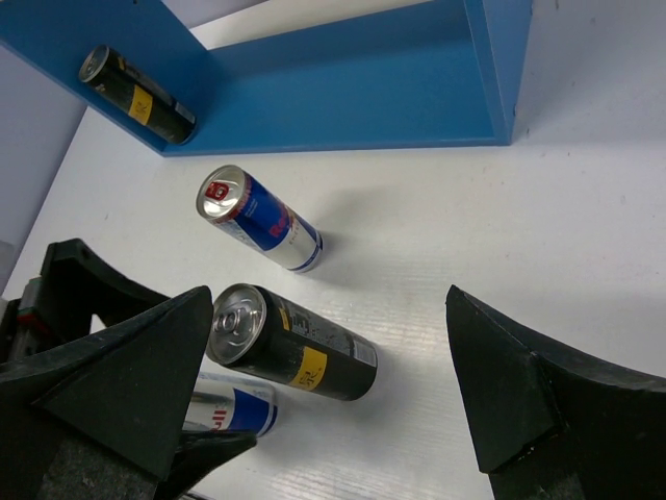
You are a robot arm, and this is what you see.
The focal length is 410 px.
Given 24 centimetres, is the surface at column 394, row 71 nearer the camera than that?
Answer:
No.
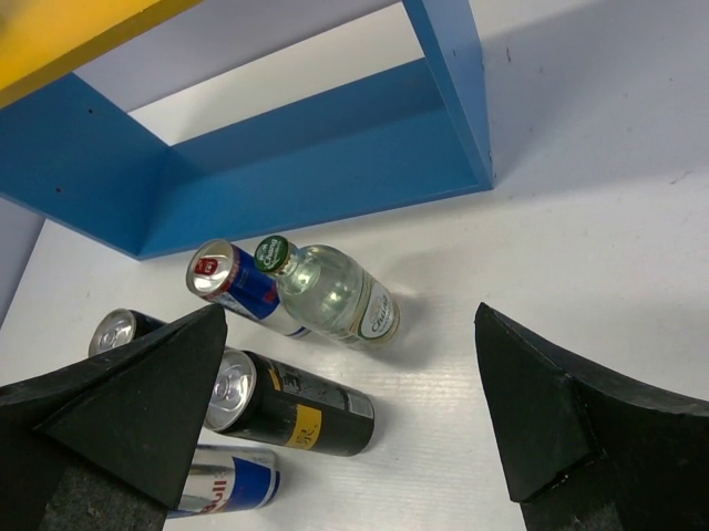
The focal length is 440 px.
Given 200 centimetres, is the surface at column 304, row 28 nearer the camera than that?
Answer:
Yes.
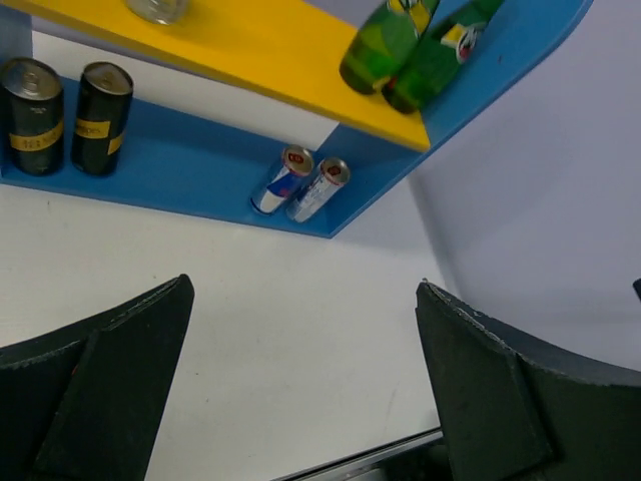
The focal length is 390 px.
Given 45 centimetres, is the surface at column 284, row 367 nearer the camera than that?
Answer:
No.
